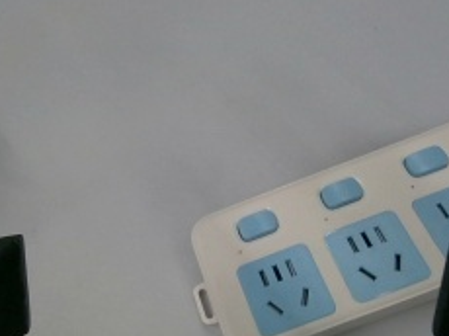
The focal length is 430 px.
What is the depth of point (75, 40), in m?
0.33
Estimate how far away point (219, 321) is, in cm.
18.7
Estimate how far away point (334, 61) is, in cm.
26.7
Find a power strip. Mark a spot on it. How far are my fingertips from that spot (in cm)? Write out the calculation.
Where the fingertips would meet: pixel (220, 241), depth ≈ 11.2 cm
Power strip: pixel (321, 254), depth ≈ 18.9 cm
Forward = object depth - fingertip depth = 18.9 - 11.2 = 7.7 cm
Right of the fingertips ≈ 5.1 cm
Down from the fingertips ≈ 1.1 cm
Total distance = sqrt(forward^2 + right^2 + down^2) = sqrt(7.7^2 + 5.1^2 + 1.1^2) = 9.3 cm
